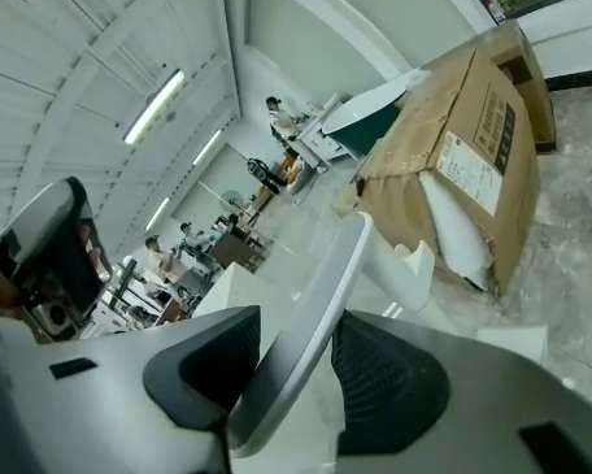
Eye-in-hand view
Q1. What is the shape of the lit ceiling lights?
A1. Long and narrow, like straight bars

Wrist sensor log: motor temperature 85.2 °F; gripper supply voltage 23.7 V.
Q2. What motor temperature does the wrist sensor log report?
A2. The reported motor temperature is 85.2 °F.

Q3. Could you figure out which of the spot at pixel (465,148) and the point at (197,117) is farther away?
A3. The farther one is the point at (197,117).

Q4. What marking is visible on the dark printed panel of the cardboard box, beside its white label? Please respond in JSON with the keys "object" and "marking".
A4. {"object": "cardboard box", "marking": "printed lettering"}

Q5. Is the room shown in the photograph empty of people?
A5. No, it is not.

